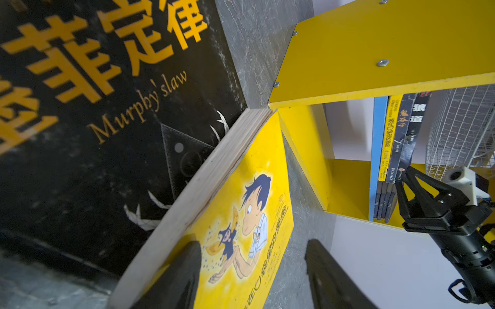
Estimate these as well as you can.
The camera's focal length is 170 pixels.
The yellow cartoon book near <241, 213> doesn't move. Which way, right or left, does the black book near <107, 107> need to travel in the image to reach it?
Answer: right
To bring the yellow cartoon book near <241, 213> over to the black book near <107, 107>, does the robot need to move it down or up in the image?
Answer: up
Tell me whether the yellow cartoon book near <241, 213> has to head closer to the camera or farther from the camera to reach the black book near <107, 107>.
Answer: closer
